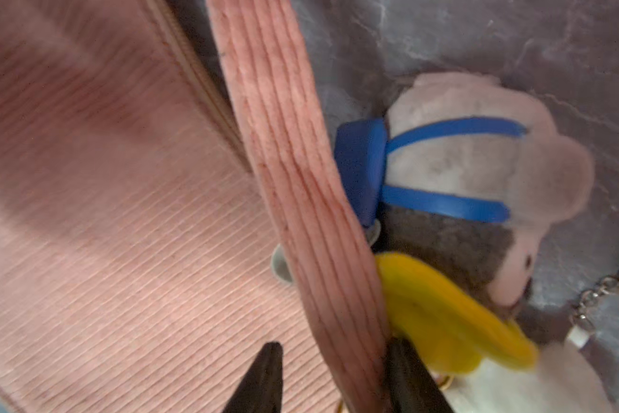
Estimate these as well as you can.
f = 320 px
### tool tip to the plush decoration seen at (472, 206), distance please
About 5.8 cm.

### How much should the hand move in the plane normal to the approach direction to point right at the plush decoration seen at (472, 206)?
Right 3.5 cm, up 4.6 cm.

